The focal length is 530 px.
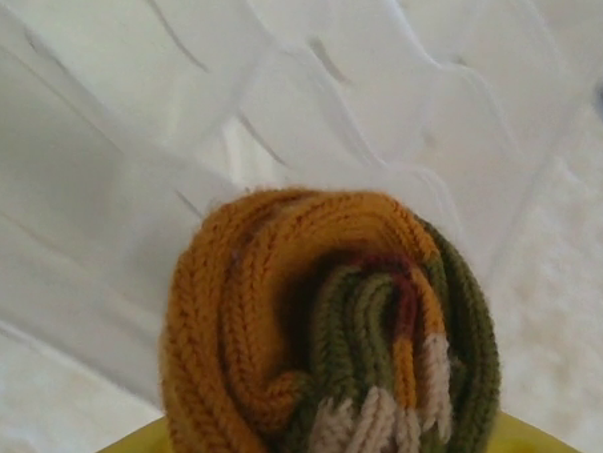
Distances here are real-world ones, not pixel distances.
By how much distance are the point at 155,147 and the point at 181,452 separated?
23.0cm

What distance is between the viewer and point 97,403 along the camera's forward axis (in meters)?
0.275

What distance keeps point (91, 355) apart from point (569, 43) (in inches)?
11.96

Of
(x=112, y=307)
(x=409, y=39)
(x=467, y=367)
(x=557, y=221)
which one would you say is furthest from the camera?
(x=557, y=221)

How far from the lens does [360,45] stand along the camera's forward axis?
241 mm

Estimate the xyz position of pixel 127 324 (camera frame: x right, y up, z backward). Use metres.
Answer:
(-0.090, -0.051, -0.278)

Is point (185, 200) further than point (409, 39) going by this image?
Yes

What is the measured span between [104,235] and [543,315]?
1.255 feet

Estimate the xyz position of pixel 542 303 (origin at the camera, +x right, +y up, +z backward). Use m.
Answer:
(0.219, -0.070, -0.460)

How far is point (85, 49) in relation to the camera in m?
0.253

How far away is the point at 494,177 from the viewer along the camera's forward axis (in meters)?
0.262

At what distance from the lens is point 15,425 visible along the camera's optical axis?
0.257m

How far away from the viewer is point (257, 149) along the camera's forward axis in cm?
26.8

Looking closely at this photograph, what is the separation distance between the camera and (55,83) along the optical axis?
0.820 feet

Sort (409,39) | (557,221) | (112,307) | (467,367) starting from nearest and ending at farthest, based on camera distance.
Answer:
(467,367) < (409,39) < (112,307) < (557,221)

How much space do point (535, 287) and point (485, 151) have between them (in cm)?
24.2

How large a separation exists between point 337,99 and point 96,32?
0.389 ft

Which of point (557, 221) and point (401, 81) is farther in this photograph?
point (557, 221)

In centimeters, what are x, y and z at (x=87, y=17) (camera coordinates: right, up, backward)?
(-10.0, 9.7, -25.1)

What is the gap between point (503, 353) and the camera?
439 mm

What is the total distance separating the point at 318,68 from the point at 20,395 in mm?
209

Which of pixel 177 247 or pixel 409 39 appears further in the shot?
pixel 177 247

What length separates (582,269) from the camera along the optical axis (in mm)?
489
